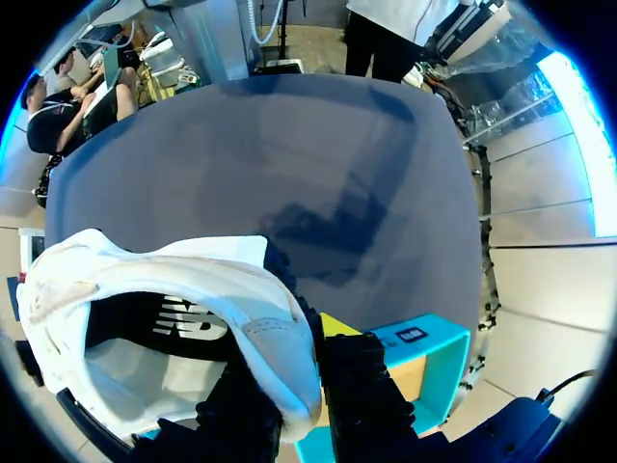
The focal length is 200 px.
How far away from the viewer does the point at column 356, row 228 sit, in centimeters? 40.3 centimeters
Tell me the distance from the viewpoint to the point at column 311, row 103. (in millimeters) 410 millimeters
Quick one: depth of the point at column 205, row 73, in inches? 22.4 inches
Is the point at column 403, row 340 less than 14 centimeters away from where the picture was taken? No
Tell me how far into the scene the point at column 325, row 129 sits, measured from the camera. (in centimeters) 40.9 centimeters
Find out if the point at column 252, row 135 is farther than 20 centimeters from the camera Yes
